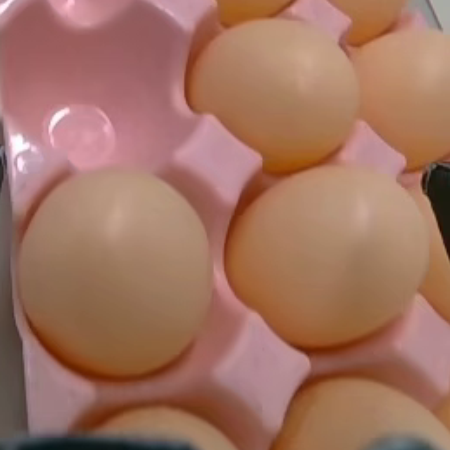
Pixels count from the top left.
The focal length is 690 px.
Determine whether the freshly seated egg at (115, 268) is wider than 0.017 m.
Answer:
Yes
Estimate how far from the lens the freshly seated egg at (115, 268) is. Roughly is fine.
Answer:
12 cm
